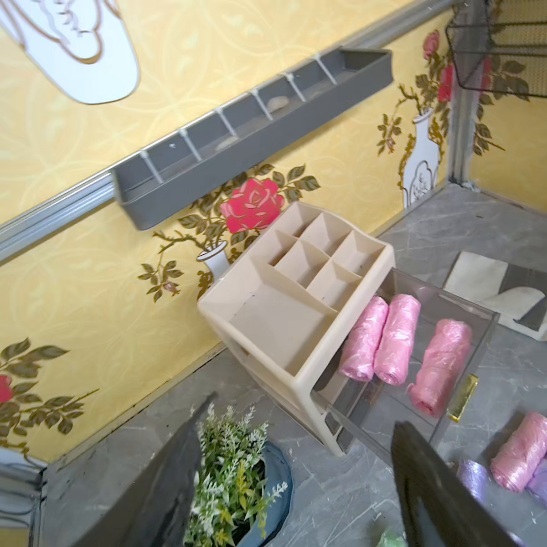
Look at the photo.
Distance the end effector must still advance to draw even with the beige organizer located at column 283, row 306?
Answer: 27 centimetres from the fingertips.
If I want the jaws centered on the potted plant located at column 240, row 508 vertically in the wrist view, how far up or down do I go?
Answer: Target offset 29 centimetres down.
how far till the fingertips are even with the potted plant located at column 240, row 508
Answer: Around 13 centimetres forward.
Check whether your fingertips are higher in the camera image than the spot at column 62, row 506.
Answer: Yes.
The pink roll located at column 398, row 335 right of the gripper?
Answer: yes
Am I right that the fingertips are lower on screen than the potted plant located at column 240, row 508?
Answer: No.
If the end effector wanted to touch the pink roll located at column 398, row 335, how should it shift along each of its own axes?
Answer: It's 13 centimetres right, 15 centimetres down and 23 centimetres forward.
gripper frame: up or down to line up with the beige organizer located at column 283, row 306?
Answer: Shift down.
